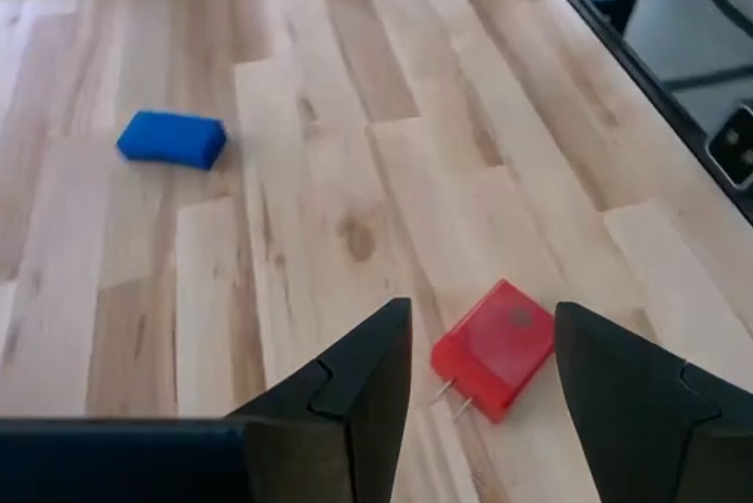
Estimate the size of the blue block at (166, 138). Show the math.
Actual size ≈ 6.5 cm
Endpoints: (123, 132), (223, 146)
Size in pixels = √((223 - 123)² + (146 - 132)²) = 101 px
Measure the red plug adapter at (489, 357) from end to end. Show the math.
Actual size ≈ 5.8 cm
Endpoints: (460, 391), (536, 304)
Size in pixels = √((536 - 460)² + (391 - 304)²) = 116 px
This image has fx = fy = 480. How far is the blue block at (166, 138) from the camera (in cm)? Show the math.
Distance = focal length × actual size / size in pixels = 480 × 6.5 / 101 = 30.9 cm
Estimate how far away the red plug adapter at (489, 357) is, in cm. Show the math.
Distance = focal length × actual size / size in pixels = 480 × 5.8 / 116 = 24.0 cm
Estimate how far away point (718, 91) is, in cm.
175.0
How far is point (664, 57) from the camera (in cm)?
186.3
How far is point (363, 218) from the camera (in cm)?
30.9
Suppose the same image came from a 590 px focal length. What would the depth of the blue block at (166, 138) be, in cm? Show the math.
Distance = focal length × actual size / size in pixels = 590 × 6.5 / 101 = 38.0 cm
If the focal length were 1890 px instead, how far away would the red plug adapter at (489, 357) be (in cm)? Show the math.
Distance = focal length × actual size / size in pixels = 1890 × 5.8 / 116 = 94.5 cm
